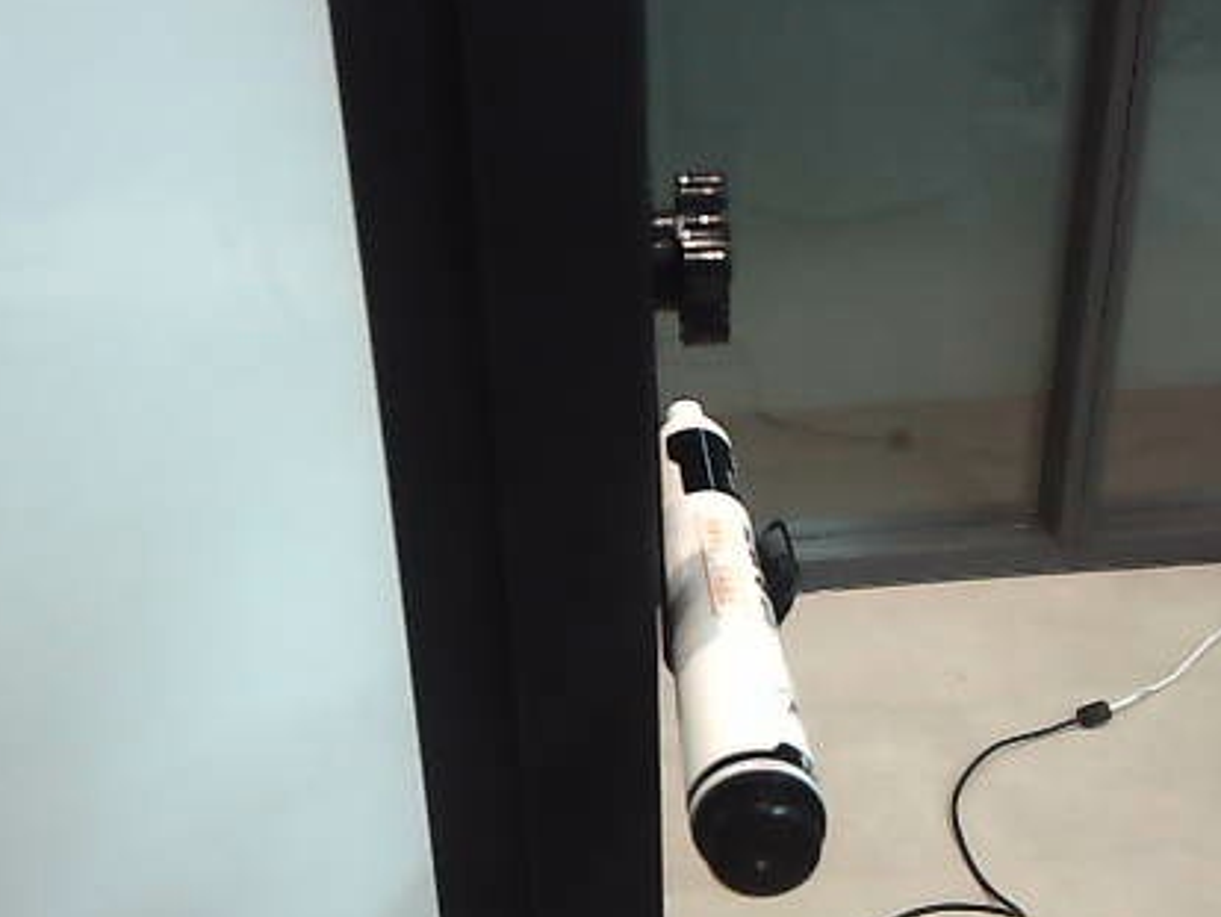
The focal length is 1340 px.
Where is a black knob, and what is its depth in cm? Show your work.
Position in the image: (694, 231)
Endpoints: (691, 172), (691, 343)
Size in pixels = 343 - 172 = 171 px
Actual size ≈ 2.1 cm
Depth = focal length × actual size / size in pixels = 1340 × 2.1 / 171 = 16.5 cm
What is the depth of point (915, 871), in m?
1.405
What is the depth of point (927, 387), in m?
1.918
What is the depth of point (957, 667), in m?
1.756
